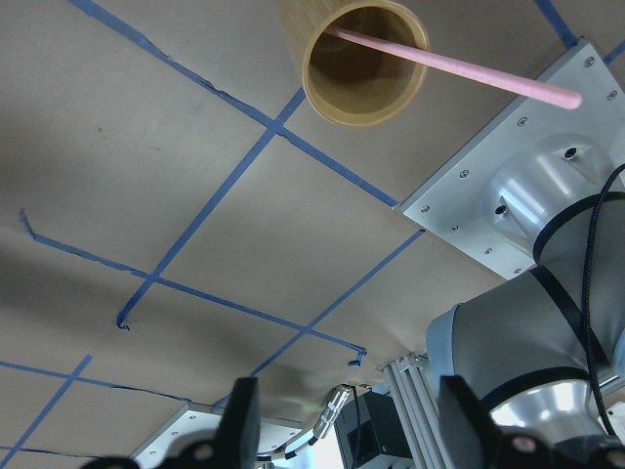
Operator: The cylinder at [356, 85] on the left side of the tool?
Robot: No.
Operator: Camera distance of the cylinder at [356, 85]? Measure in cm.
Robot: 33.3cm.
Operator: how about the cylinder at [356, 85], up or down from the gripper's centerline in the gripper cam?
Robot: Up.
